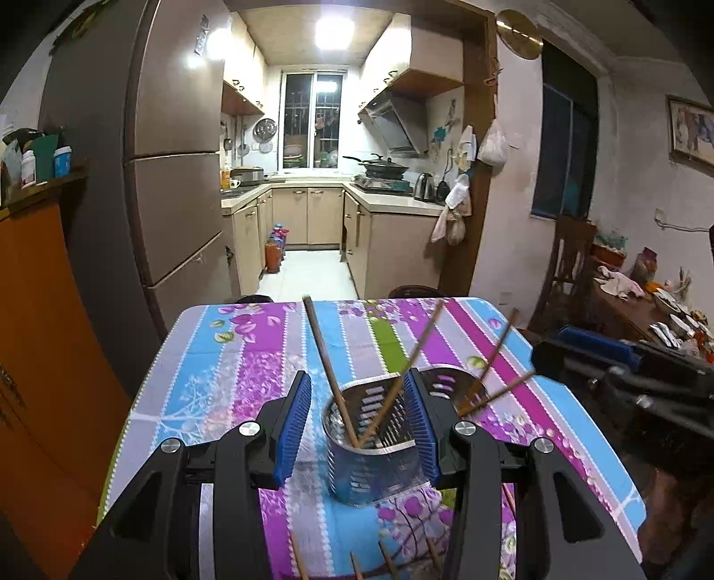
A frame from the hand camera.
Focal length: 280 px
Prompt: Say the depth of the wooden chair seen at 567,263.
Response: 1.52m.

Prompt: depth from camera for pixel 386,290
Response: 1.84m.

Prompt: Are the camera and pixel 293,120 separated by more than 1.1m? Write 1 for yes and 0 for no.
Response: 1

Prompt: Can you measure the wooden chair seen at 567,263 to the slotted steel utensil holder seen at 375,451?
Response: 2.04m.

Prompt: Taking depth into account, what's the distance between the striped floral tablecloth seen at 250,357 and pixel 412,151?
Response: 2.18m.

